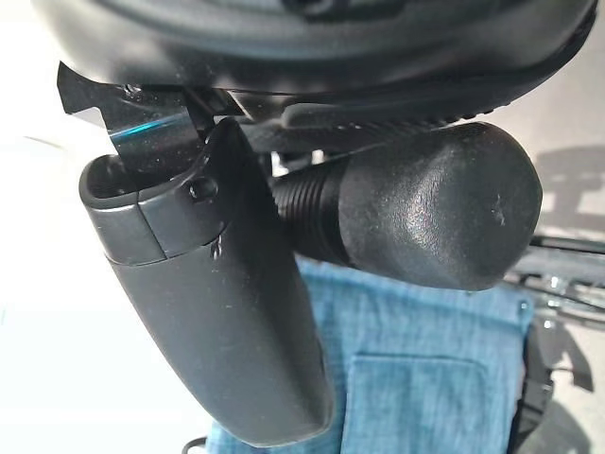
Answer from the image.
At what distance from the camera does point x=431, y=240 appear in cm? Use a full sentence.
The camera sees point x=431, y=240 at a depth of 6.3 centimeters.

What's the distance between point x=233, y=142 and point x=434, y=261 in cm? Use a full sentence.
The actual distance between point x=233, y=142 and point x=434, y=261 is close to 5.2 centimeters.

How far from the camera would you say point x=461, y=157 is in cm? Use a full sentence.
The depth of point x=461, y=157 is 6.1 centimeters.

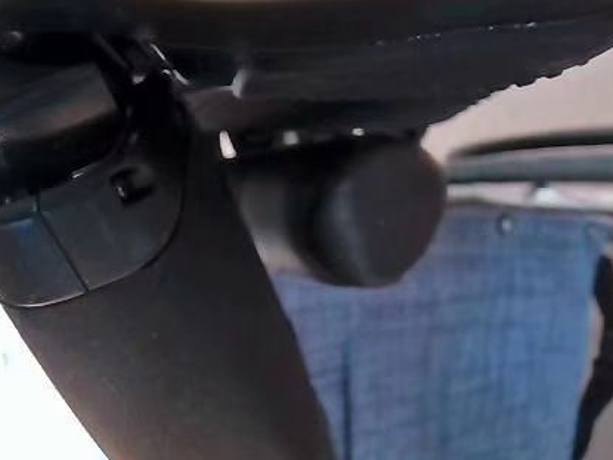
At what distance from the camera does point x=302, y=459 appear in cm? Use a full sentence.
The camera sees point x=302, y=459 at a depth of 7.1 centimeters.

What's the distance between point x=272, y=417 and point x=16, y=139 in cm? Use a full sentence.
The actual distance between point x=272, y=417 and point x=16, y=139 is close to 5.3 centimeters.

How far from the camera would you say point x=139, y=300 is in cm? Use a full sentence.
The depth of point x=139, y=300 is 5.8 centimeters.

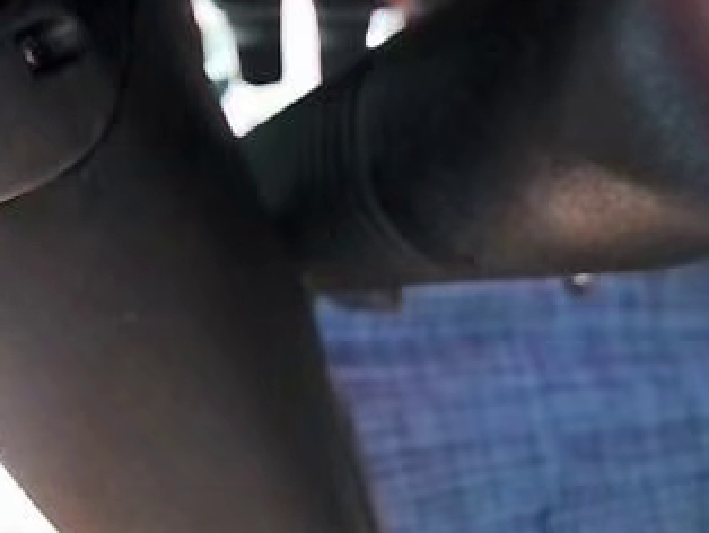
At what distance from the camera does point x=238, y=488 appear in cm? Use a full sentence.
The camera sees point x=238, y=488 at a depth of 7.5 centimeters.

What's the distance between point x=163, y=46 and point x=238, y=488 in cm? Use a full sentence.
The actual distance between point x=163, y=46 and point x=238, y=488 is close to 4.7 centimeters.

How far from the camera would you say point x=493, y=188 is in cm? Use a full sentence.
The depth of point x=493, y=188 is 7.0 centimeters.

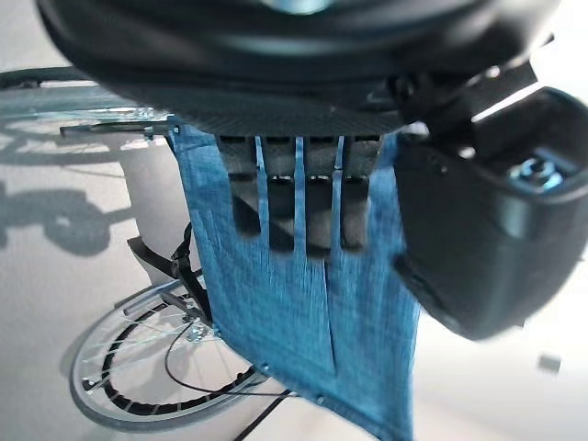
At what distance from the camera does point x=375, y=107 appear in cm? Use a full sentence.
The camera sees point x=375, y=107 at a depth of 6.1 centimeters.

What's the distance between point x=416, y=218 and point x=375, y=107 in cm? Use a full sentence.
The actual distance between point x=416, y=218 and point x=375, y=107 is close to 3.3 centimeters.

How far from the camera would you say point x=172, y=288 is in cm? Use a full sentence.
The depth of point x=172, y=288 is 78.9 centimeters.

